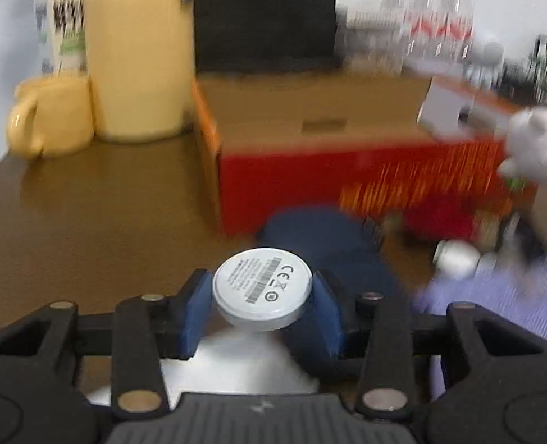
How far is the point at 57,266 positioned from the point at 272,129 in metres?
0.31

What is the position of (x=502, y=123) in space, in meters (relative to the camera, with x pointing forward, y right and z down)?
(0.405, 0.255, -0.103)

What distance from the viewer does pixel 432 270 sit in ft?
0.91

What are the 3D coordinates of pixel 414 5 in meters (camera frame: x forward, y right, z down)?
(0.679, 0.269, -0.398)

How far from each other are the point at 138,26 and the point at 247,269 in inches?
15.04

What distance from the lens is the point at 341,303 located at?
0.367ft

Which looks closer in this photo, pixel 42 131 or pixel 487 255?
pixel 487 255

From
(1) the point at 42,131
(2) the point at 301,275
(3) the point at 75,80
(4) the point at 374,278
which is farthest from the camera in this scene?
(3) the point at 75,80

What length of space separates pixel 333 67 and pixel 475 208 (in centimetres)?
37.0

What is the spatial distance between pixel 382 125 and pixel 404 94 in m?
0.05

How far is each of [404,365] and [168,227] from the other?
0.27 m

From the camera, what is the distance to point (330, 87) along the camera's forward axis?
0.49 metres

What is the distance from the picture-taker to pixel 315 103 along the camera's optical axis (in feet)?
1.64

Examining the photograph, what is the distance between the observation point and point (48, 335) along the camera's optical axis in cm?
8.0

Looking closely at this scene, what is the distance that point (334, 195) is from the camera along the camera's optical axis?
0.996 feet

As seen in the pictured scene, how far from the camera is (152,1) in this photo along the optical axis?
40.4 cm

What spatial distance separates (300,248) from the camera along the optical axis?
25.1 cm

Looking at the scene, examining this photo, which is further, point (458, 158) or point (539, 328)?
point (458, 158)

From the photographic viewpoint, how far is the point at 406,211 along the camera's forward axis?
0.30 m

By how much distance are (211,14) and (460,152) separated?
422mm

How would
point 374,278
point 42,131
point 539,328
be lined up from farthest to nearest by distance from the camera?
point 42,131
point 374,278
point 539,328

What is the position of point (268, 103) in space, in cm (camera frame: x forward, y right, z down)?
(48.6, -0.6, -14.1)

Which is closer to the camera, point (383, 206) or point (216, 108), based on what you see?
point (383, 206)
